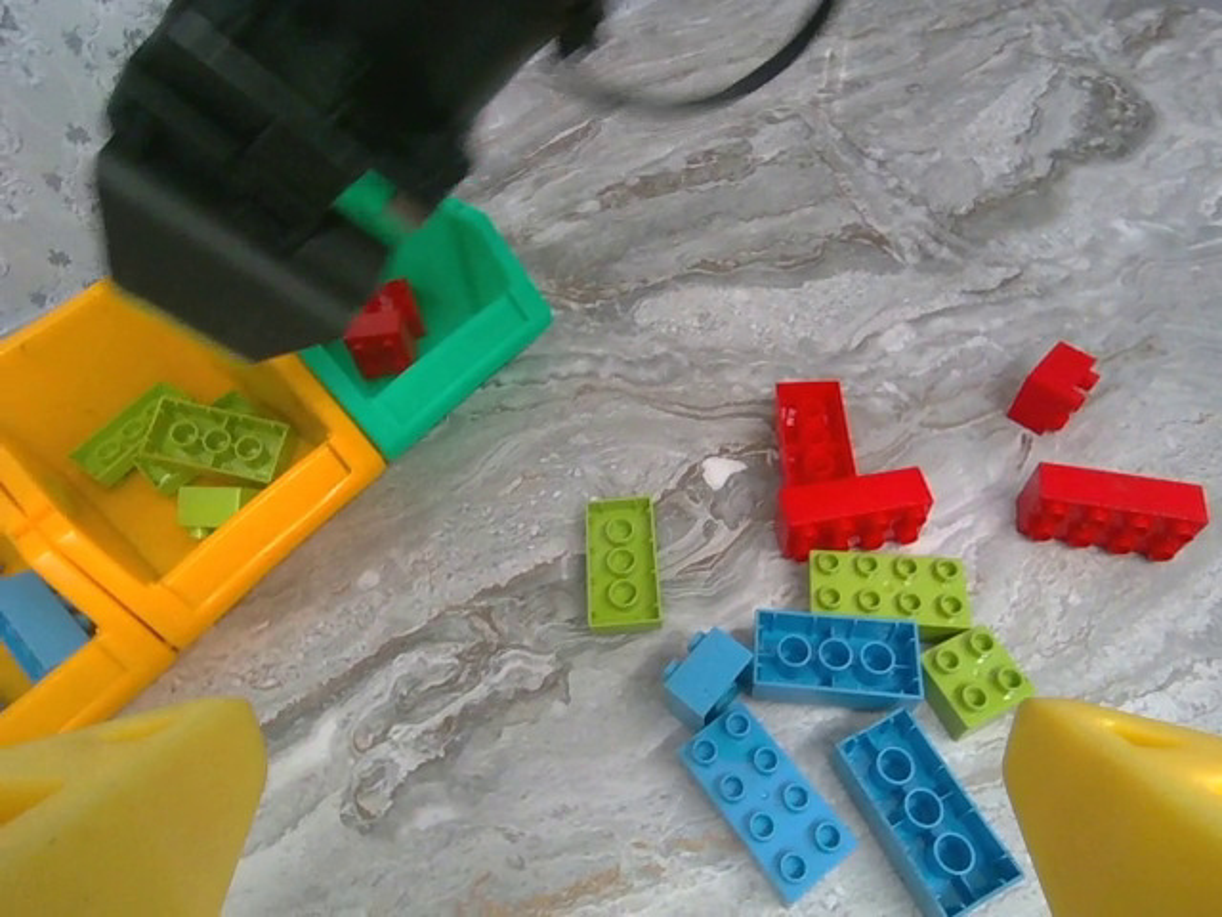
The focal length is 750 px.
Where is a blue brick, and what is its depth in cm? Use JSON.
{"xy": [951, 864], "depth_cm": 25.1}
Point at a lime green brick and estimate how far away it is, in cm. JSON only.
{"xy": [974, 679], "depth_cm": 28.7}
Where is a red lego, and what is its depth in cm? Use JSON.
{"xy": [1083, 507], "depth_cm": 31.4}
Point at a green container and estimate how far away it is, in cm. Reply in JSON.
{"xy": [485, 314], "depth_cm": 39.2}
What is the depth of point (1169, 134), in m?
0.495
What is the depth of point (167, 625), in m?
0.312
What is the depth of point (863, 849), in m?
0.274
